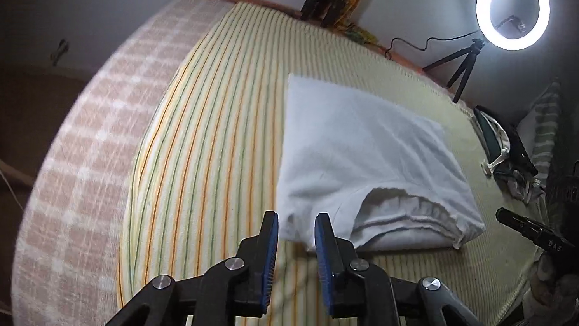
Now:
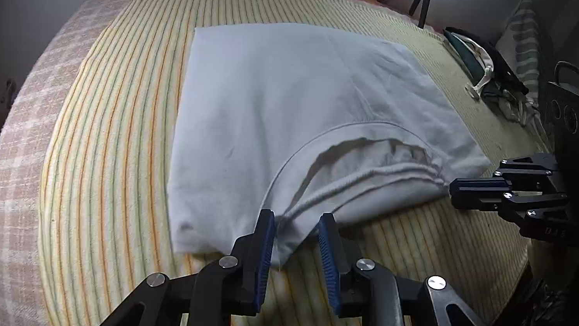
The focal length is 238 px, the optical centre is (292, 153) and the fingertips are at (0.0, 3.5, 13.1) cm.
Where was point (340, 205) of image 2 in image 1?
[383, 233]
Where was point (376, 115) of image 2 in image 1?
[412, 179]
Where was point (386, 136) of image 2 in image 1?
[417, 194]
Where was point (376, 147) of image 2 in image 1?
[409, 201]
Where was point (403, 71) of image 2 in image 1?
[435, 146]
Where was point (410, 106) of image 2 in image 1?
[437, 173]
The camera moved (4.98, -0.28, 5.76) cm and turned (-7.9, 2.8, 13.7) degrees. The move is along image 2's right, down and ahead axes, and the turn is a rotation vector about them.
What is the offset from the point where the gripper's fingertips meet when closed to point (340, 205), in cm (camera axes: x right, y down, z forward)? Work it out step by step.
In image 1: (383, 233)
Lens distortion: too large to triangulate
Estimated depth: about 14.1 cm
Right of the camera = (x - centre x) * depth / focal length = (340 - 292) * 14.1 / 238 = 2.8 cm
Down from the camera = (y - centre y) * depth / focal length = (205 - 153) * 14.1 / 238 = 3.1 cm
From the fingertips = (right, down, depth) - fingertips = (2.8, 3.1, 14.1) - (0.0, 3.5, 13.1) = (2.8, -0.4, 1.0) cm
Would closing now pinch that exact spot? maybe
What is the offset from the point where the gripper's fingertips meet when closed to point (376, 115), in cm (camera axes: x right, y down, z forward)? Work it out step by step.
In image 1: (412, 179)
Lens distortion: too large to triangulate
Estimated depth: about 18.1 cm
Right of the camera: about 6.7 cm
Down from the camera: about -3.1 cm
From the fingertips = (right, down, depth) - fingertips = (6.7, -3.1, 18.1) - (0.0, 3.5, 13.1) = (6.7, -6.6, 5.0) cm
Would closing now pinch that exact spot? no
